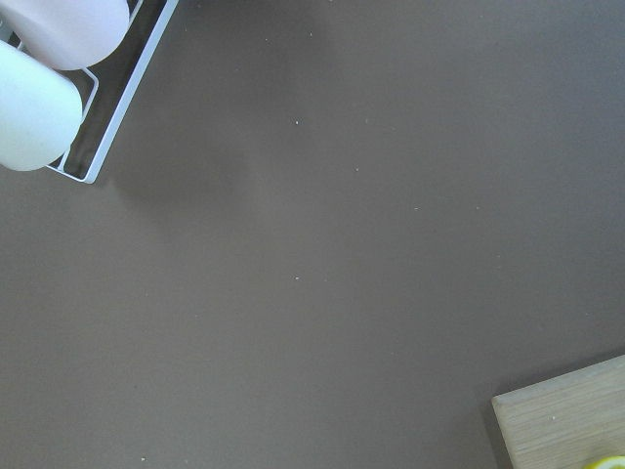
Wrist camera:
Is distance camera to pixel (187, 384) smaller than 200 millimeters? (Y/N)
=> N
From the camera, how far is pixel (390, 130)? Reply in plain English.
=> Pixel (390, 130) sits about 398 millimeters away.
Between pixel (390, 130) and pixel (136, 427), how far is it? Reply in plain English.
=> I'd say 344 millimeters.
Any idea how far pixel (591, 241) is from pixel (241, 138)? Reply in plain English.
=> Roughly 315 millimeters in a straight line.
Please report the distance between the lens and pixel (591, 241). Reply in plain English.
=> Looks like 387 millimeters.
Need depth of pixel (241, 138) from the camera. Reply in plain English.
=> 404 millimeters, roughly.
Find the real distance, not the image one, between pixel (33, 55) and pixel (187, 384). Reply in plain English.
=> About 283 millimeters.
